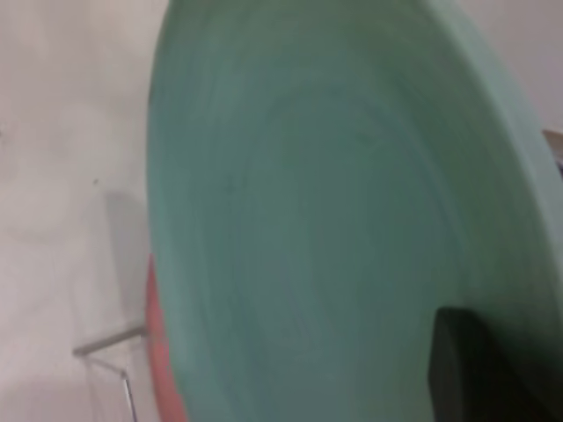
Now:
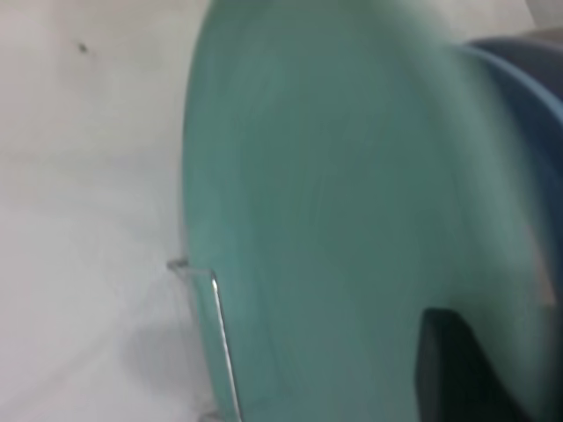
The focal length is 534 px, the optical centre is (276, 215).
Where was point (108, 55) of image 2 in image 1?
[21, 138]
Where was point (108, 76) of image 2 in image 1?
[19, 156]
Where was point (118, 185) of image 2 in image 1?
[20, 259]
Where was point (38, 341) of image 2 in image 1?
out of view
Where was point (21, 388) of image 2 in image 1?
out of view
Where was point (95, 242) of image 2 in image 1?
out of view
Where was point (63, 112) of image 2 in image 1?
out of view
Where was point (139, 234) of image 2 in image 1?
[37, 305]
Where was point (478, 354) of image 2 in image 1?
on the gripper
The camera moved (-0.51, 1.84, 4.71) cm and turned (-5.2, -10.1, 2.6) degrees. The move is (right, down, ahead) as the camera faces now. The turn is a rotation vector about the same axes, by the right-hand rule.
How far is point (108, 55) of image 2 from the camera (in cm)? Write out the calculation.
Same point in image 1: (21, 138)
Lens distortion: small
With the camera's turn undone = (21, 138) rotated by (5.2, 10.1, -2.6) degrees = (122, 103)
Shift in y = 103 − 55 = 48 px
Pixels from centre = 103 − 215 = -112 px
Depth = (focal length × move down − pixels from centre × move ahead) / shift = (534 × 1.84 − (-112) × 4.71) / 48 = (982.56 − (-527.52)) / 48 = 1510.08 / 48 = 31.5 cm
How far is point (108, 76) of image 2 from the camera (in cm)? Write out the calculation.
Same point in image 1: (19, 156)
Lens distortion: small
With the camera's turn undone = (19, 156) rotated by (5.2, 10.1, -2.6) degrees = (121, 121)
Shift in y = 121 − 76 = 45 px
Pixels from centre = 121 − 215 = -94 px
Depth = (focal length × move down − pixels from centre × move ahead) / shift = (534 × 1.84 − (-94) × 4.71) / 45 = (982.56 − (-442.74)) / 45 = 1425.3 / 45 = 31.7 cm
